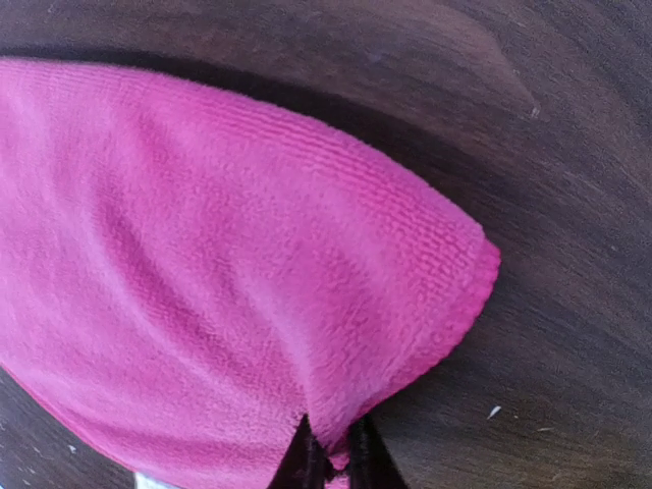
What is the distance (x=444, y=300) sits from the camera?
0.240 ft

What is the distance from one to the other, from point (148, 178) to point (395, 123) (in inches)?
2.52

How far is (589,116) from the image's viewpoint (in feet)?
0.224

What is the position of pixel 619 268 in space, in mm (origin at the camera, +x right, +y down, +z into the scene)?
(83, 7, 75)

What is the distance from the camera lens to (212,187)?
0.079 m

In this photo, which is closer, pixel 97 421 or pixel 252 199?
pixel 252 199

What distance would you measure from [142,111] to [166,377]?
7.7cm

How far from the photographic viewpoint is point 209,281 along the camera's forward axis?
0.083m

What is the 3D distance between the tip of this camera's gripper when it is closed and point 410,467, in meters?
0.032

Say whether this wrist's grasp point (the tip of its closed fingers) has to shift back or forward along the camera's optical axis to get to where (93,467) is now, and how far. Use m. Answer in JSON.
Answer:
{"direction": "forward", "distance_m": 0.032}

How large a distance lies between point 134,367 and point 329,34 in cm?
11.1

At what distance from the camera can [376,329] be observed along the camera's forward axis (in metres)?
0.076

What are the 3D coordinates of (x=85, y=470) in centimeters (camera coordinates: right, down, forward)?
(-13.5, 12.5, 12.7)

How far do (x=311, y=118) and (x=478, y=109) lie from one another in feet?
0.129

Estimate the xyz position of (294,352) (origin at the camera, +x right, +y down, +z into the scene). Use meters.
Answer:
(-0.009, 0.027, 0.082)

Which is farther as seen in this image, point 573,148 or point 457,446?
point 457,446

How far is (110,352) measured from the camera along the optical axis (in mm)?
94

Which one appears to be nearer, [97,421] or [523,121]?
[523,121]

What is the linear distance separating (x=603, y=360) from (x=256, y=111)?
0.123 meters

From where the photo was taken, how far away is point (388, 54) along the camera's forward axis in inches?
2.85

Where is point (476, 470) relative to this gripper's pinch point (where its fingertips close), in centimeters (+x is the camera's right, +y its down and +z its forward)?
(4.9, 2.4, 0.2)

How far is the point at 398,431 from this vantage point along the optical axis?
9.3 cm

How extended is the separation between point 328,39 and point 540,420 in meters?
0.127

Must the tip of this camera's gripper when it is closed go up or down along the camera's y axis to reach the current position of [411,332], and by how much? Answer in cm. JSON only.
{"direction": "up", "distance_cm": 3.4}

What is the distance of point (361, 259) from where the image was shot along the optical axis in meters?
0.075
